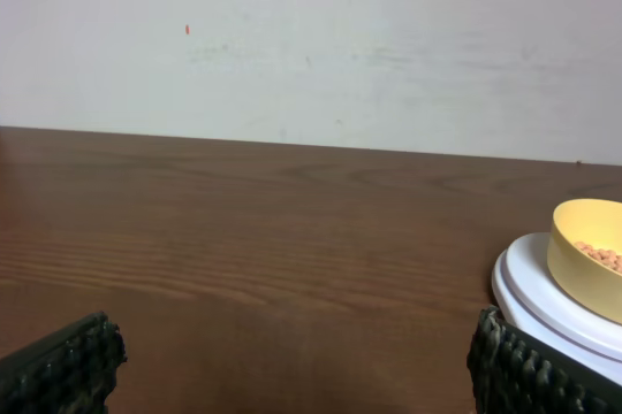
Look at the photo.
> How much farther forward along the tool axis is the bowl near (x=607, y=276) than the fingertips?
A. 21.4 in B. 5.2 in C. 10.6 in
B.
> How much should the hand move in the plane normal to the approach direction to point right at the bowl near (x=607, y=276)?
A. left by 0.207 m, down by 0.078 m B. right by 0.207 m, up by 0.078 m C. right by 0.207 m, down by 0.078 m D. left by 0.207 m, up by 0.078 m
C.
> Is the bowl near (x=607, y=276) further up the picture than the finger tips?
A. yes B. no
A.
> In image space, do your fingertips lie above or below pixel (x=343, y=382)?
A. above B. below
A.
